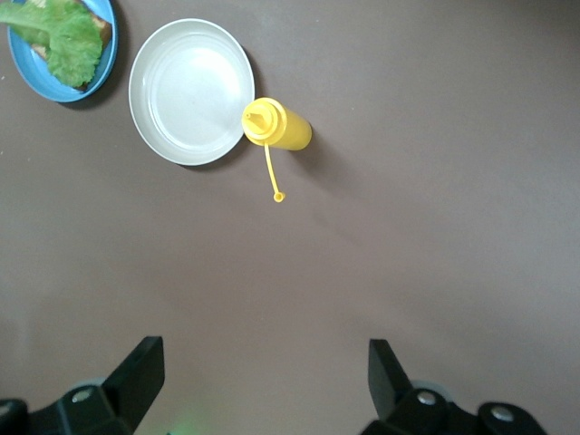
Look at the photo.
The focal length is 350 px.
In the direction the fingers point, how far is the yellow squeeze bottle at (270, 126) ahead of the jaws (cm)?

19.8

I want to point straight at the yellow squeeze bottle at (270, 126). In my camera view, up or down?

up

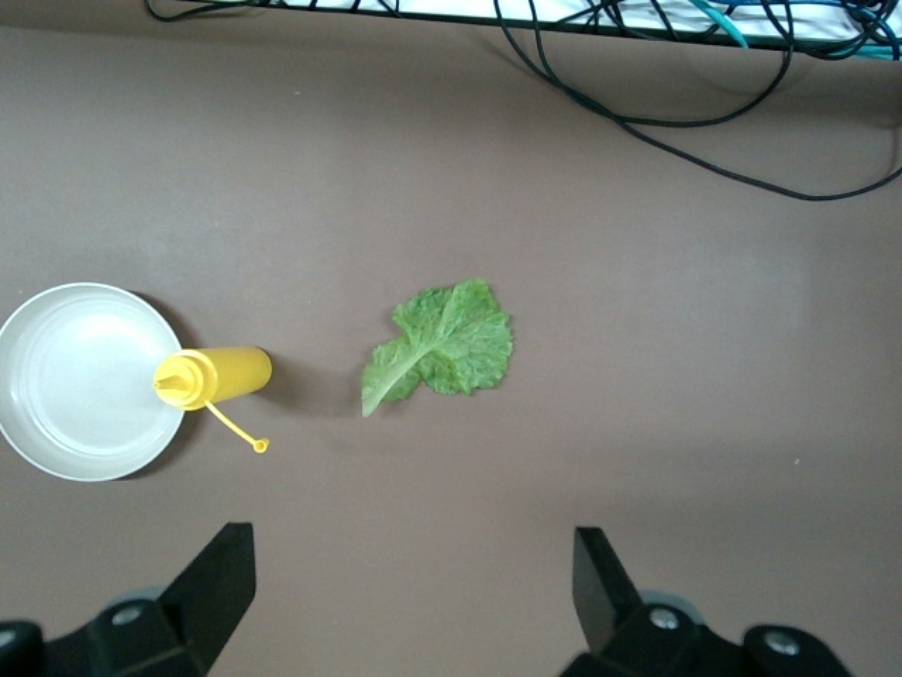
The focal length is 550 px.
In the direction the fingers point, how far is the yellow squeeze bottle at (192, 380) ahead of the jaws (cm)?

25.0

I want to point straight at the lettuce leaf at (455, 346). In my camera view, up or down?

up

